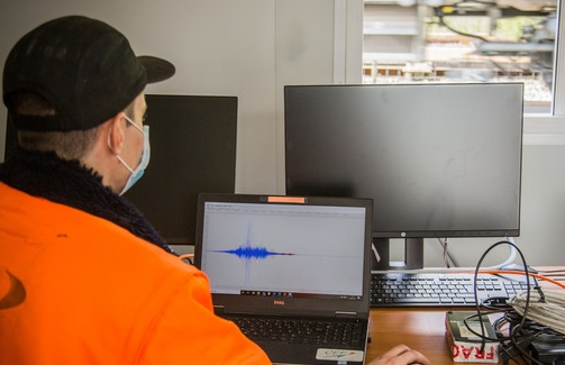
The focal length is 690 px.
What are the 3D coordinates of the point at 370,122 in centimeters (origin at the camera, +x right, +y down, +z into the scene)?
(22, -15, 174)

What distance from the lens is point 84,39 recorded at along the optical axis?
1.02 m

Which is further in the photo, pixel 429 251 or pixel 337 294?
pixel 429 251

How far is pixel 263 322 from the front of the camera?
149 cm

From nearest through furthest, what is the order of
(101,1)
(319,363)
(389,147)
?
1. (319,363)
2. (389,147)
3. (101,1)

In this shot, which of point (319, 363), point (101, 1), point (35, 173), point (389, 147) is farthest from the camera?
point (101, 1)

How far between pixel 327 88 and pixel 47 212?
951mm

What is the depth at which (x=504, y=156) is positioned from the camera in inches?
67.8

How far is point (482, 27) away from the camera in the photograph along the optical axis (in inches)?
98.5

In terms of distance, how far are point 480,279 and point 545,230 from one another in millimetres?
543

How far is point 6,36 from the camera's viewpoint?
209 centimetres

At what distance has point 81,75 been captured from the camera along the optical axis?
996mm

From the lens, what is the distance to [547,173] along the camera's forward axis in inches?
84.4

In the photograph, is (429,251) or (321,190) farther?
(429,251)

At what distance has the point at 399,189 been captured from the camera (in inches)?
68.9

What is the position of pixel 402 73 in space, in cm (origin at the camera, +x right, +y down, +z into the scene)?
(43, -39, 246)

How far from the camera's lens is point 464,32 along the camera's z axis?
8.16 feet

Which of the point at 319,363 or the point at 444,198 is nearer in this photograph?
the point at 319,363

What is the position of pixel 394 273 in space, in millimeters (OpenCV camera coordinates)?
(303, 245, 1832)

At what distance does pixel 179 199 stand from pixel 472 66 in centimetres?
124

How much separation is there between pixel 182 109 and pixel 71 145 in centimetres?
84

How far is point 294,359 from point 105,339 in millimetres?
572

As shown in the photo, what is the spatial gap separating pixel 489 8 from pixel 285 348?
165 cm
